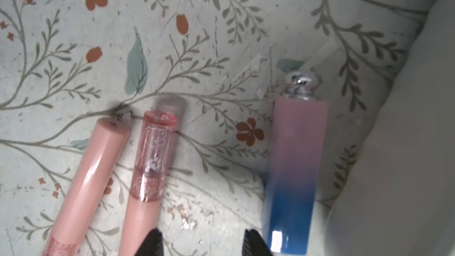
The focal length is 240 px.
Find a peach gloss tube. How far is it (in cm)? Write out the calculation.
Position in the image: (109, 134)
Edges: (62, 206), (92, 219)
Span in pixels = √((92 − 62)² + (219 − 206)²) = 33 px
Physical span ≈ 1.6 cm
Distance = focal length × physical span ÷ span in pixels = 240 × 1.6 ÷ 33 = 11.6 cm
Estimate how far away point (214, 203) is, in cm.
13.7
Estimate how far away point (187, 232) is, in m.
0.14
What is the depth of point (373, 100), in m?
0.13
